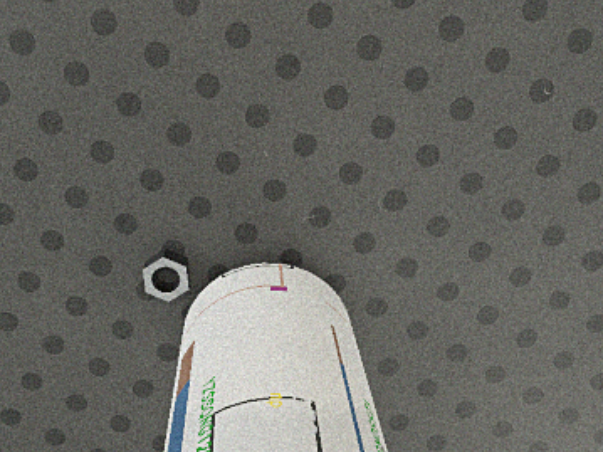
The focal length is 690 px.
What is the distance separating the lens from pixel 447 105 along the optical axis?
0.246 metres

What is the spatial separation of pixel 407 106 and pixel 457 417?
0.137 m

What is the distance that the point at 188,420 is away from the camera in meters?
0.187

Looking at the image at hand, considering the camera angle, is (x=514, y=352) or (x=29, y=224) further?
(x=514, y=352)

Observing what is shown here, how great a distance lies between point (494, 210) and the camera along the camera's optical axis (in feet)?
0.863

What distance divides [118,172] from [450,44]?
12.5cm

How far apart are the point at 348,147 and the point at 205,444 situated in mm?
121

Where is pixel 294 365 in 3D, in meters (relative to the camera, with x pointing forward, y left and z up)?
(0.196, 0.002, -0.040)

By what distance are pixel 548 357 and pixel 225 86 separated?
0.171 m

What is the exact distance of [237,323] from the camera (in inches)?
8.67

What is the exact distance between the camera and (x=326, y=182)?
0.832ft

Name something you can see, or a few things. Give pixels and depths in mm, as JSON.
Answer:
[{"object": "can", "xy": [274, 419], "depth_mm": 173}, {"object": "nut", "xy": [160, 286], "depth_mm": 259}]

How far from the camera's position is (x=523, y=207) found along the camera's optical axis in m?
0.263

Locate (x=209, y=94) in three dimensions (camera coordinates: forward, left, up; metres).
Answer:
(0.238, 0.032, 0.046)

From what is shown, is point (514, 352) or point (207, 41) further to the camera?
point (514, 352)

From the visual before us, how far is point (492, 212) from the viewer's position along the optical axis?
0.864 feet

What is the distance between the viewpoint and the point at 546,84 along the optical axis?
247mm
